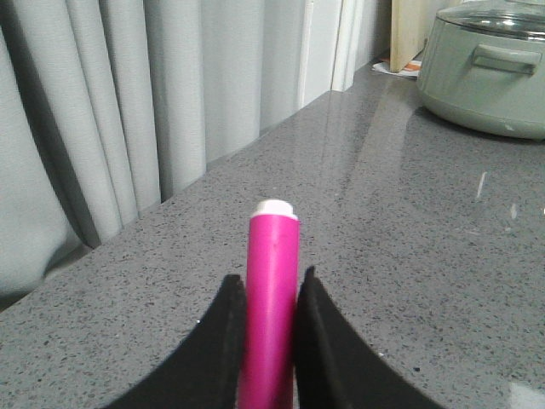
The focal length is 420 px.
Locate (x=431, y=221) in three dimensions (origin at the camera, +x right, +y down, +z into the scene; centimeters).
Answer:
(14.9, 3.2, 39.8)

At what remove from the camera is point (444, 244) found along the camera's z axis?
0.37 meters

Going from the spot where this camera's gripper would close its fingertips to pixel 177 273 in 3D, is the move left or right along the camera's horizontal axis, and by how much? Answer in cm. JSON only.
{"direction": "left", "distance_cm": 7.3}

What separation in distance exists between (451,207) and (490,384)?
0.20m

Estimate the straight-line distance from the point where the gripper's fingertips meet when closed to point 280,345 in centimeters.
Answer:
1.7

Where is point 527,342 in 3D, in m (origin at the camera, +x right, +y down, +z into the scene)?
(0.168, 0.102, 0.279)

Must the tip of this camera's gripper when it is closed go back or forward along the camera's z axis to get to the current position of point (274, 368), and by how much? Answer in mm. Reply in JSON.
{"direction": "back", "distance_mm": 19}

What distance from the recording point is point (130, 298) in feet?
0.98

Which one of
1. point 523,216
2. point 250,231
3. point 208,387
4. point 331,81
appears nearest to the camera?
point 208,387

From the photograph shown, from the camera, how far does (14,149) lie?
29.5 cm

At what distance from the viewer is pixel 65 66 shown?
292mm

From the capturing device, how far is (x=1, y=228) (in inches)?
12.20

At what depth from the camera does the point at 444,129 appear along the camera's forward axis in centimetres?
59.9

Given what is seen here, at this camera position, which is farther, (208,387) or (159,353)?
(159,353)

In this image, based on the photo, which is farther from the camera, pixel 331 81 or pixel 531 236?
pixel 331 81

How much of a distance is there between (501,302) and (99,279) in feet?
0.98

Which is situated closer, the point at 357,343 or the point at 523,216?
the point at 357,343

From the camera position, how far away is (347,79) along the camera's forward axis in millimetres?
732

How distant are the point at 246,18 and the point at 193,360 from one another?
0.46 metres

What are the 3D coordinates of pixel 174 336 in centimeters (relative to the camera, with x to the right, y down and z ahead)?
(-6.4, 9.6, 27.4)

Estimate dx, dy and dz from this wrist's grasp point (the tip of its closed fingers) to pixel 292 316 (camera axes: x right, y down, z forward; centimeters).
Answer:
(0.5, 0.0, -1.0)

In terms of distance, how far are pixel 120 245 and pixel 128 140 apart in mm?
97

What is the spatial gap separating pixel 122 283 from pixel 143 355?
0.229ft

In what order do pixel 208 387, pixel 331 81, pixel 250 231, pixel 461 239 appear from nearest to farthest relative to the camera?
pixel 208 387 < pixel 250 231 < pixel 461 239 < pixel 331 81

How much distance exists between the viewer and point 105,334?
27.2cm

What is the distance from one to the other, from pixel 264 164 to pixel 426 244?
0.664ft

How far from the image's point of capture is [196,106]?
43.5 cm
